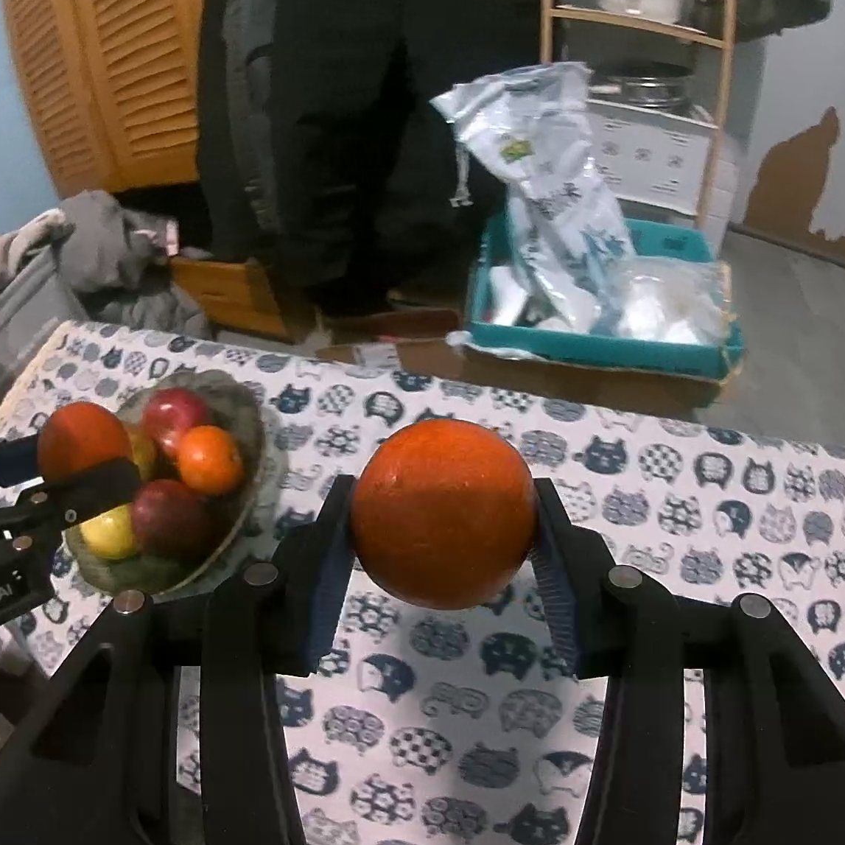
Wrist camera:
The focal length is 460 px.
1. Regardless of apparent size in the photo, which is smaller, the red apple at [172, 523] or the fruit at [443, 503]?
A: the fruit B: the red apple
A
2. With respect to the teal crate at [651, 237], does the fruit at [443, 503] appear down or up in the frame?
A: down B: up
A
3. Horizontal position check: is the teal crate at [651, 237] right or left of the red apple at [172, 523] in the image?
A: right B: left
A
4. Moving the teal crate at [651, 237] horizontally to reach the fruit at [443, 503]: right or left?
A: left B: right
A
5. If the fruit at [443, 503] were pushed to the red apple at [172, 523], would it move closer to the viewer or farther from the viewer?
A: farther B: closer
A
